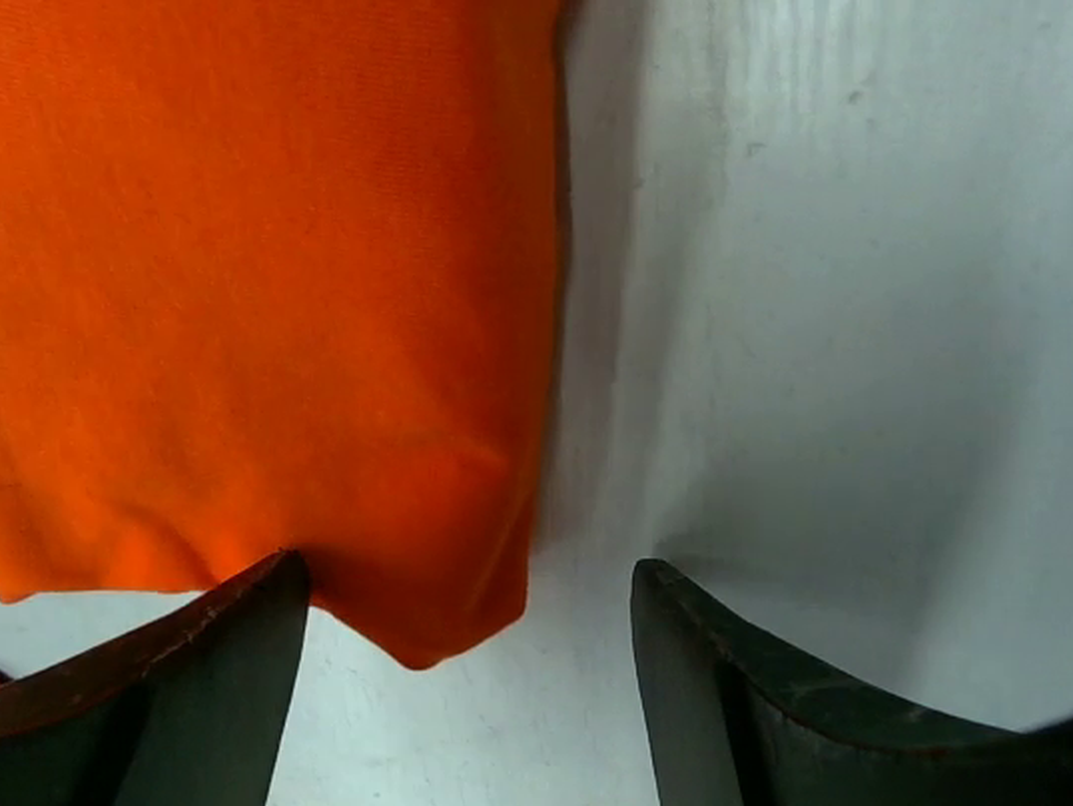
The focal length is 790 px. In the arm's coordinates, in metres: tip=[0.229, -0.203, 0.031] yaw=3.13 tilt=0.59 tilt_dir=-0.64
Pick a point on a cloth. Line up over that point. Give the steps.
Cloth: pixel (214, 258)
Going straight down, the gripper lands at: (465, 574)
Offset right in the picture: about -0.031 m
Offset up in the picture: about 0.061 m
Picture right, in the arm's axes = (cos(yaw), sin(yaw)) = (cos(3.13), sin(3.13)) = (-1.000, 0.012)
Picture up, in the arm's axes = (-sin(yaw), cos(yaw)) = (-0.012, -1.000)
Move = offset right * picture right + offset up * picture up = -0.031 * (-1.000, 0.012) + 0.061 * (-0.012, -1.000) = (0.030, -0.061) m
Target = tip + move = (0.229, -0.203) + (0.030, -0.061) = (0.259, -0.264) m
Distance to move = sqrt(0.030^2 + (-0.061)^2) = 0.068 m
Lined up before moving (within 0.02 m)? 0.068 >= 0.02, so no
